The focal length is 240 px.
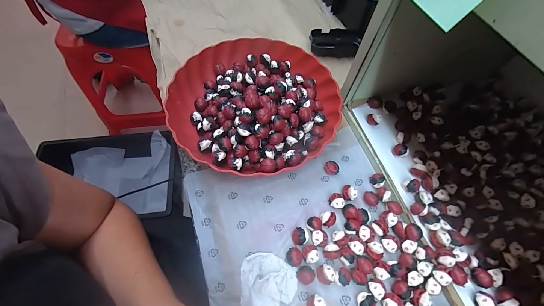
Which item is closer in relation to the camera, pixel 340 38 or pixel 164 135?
pixel 340 38

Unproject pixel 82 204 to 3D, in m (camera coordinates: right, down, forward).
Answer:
(-0.198, 0.053, 0.249)

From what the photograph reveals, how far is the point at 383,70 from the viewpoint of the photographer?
33.4 cm

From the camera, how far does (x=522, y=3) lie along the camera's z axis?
151 mm

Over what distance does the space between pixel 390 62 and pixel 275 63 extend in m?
0.168

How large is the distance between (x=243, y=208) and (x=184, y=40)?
1.241ft

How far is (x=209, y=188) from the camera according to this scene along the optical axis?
0.321m

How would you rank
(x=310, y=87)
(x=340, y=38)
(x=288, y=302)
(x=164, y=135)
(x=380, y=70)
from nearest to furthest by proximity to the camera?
(x=288, y=302) → (x=380, y=70) → (x=310, y=87) → (x=340, y=38) → (x=164, y=135)

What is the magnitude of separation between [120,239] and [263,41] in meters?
0.351

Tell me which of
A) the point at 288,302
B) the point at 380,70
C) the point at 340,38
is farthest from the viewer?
the point at 340,38

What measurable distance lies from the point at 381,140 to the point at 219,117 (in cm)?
23.5

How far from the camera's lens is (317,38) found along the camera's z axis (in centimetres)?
45.5

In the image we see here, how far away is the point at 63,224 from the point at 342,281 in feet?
0.960

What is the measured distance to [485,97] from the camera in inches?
14.91

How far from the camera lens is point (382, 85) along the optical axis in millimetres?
359

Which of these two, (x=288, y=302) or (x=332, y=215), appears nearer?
(x=288, y=302)

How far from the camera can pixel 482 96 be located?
38.0 cm

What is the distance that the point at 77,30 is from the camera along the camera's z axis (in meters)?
0.663

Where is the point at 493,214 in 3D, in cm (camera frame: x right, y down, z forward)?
(27.2, 7.5, 29.3)

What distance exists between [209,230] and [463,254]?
29.6 centimetres

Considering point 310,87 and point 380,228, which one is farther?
point 310,87

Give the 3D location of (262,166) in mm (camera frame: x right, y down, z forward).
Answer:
(-12, 17, 299)

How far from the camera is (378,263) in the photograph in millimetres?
276
